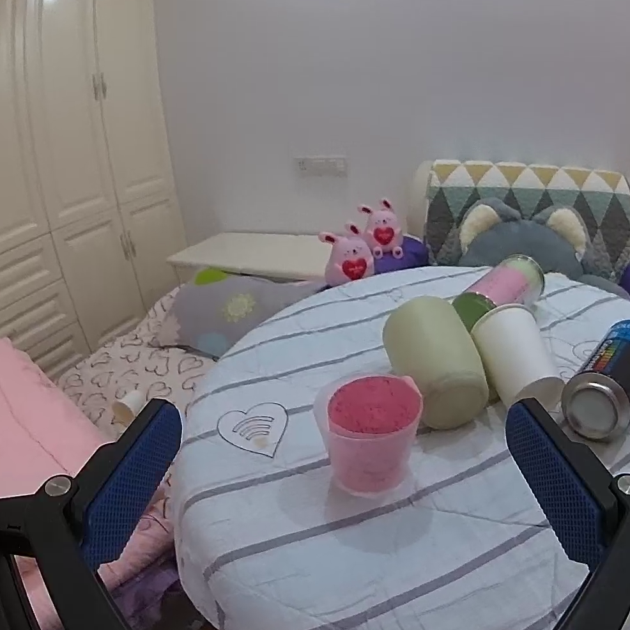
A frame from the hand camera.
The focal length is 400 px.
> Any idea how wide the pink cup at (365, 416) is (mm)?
62
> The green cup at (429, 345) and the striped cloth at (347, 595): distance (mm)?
202
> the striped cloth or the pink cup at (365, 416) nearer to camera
striped cloth
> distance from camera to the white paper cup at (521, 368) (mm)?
290
